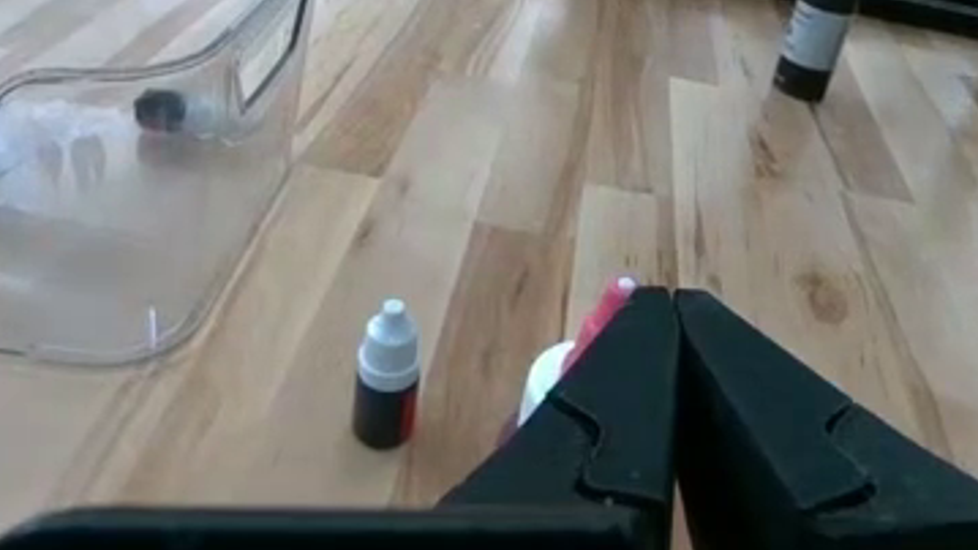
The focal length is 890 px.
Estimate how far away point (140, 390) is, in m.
0.268
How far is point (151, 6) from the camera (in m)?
0.487
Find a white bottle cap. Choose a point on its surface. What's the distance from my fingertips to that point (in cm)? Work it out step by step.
Where the fingertips would meet: pixel (685, 337), depth ≈ 11.0 cm
White bottle cap: pixel (388, 363), depth ≈ 25.5 cm
Ahead = object depth − fingertip depth = 25.5 − 11.0 = 14.5 cm
Right of the fingertips ≈ -7.3 cm
Down from the fingertips ≈ 3.3 cm
Distance = √(ahead² + right² + down²) = √(14.5² + (-7.3)² + 3.3²) = 16.6 cm
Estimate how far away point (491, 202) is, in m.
0.392
